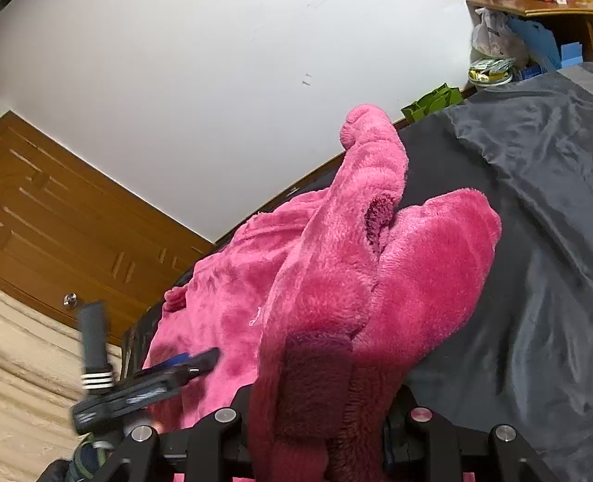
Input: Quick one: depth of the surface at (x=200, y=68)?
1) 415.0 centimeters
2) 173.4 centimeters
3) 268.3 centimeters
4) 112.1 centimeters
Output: 4) 112.1 centimeters
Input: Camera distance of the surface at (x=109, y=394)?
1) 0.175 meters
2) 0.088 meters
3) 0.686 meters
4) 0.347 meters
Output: 1) 0.175 meters
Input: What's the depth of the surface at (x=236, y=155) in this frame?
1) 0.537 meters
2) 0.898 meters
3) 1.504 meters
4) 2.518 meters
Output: 3) 1.504 meters
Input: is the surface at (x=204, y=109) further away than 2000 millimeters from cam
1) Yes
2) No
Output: 2) No
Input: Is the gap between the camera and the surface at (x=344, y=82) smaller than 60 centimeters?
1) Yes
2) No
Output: 2) No
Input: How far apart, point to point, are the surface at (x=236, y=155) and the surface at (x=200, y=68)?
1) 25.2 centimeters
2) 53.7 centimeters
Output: 2) 53.7 centimeters
